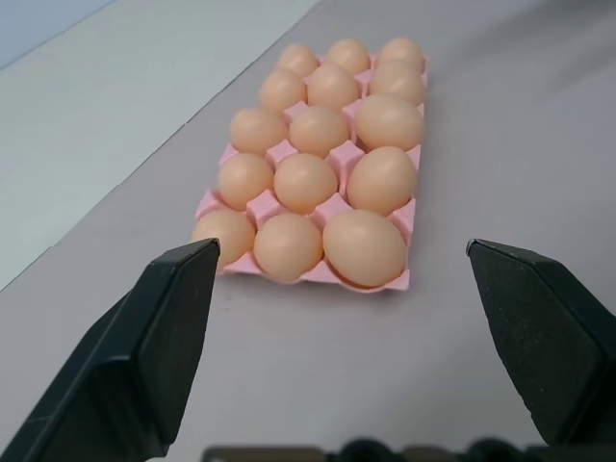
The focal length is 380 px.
Point (228, 78): less than 20 centimetres from camera? Format: JSON
=> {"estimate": false}
Between point (335, 20) and point (192, 22), how far is it, in centimetres? Format: JSON
=> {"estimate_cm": 20.1}
point (485, 287) or point (335, 20) nearer to camera
Format: JSON
=> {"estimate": "point (485, 287)"}
Depth order question: does point (192, 22) come after point (68, 360) going away from the camera? Format: JSON
=> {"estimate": true}
is point (173, 390) closer than 20 centimetres to the camera
Format: JSON
=> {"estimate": true}
What distance is point (566, 438) from the camera at, in centimetres? Format: JSON
=> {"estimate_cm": 6.6}
